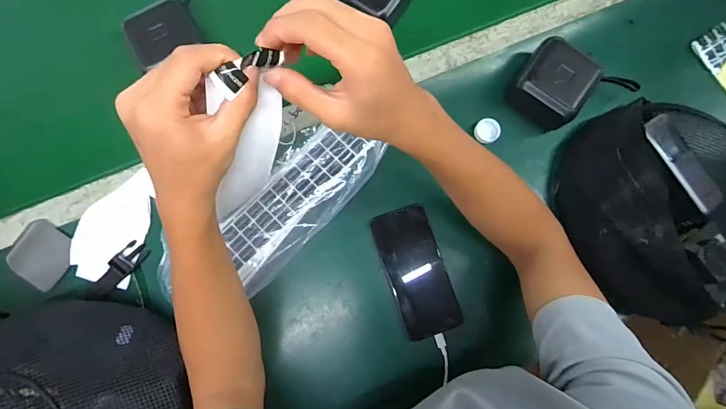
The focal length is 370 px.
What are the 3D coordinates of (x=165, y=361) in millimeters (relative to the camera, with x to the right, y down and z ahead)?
(-211, 167, 389)

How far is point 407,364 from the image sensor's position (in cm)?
45.5

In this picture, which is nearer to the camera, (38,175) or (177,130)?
(177,130)

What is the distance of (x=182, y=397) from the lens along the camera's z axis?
380 mm

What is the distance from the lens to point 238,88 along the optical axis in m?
0.253

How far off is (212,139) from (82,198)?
0.353 metres

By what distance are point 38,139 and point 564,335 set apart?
0.793 m

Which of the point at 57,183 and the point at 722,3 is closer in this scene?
the point at 722,3

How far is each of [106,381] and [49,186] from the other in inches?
17.07

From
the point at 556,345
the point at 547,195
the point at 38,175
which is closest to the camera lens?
the point at 556,345

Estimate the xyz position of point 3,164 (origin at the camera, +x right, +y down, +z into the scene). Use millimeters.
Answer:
(-549, -61, 558)

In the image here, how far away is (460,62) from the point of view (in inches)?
20.32

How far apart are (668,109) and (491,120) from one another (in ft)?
0.709

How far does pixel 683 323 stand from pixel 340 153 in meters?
0.483

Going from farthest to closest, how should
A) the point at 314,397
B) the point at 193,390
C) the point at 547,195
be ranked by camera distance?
1. the point at 547,195
2. the point at 314,397
3. the point at 193,390

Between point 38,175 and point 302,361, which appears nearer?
point 302,361

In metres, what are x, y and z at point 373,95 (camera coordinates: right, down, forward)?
(0.007, -0.076, 0.256)

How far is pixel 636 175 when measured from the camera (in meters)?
0.443

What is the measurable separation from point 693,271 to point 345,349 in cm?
41.4

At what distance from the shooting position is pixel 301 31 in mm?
228

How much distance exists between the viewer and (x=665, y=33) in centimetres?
55.8

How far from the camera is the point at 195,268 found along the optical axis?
1.028ft

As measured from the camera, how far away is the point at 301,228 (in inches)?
18.08
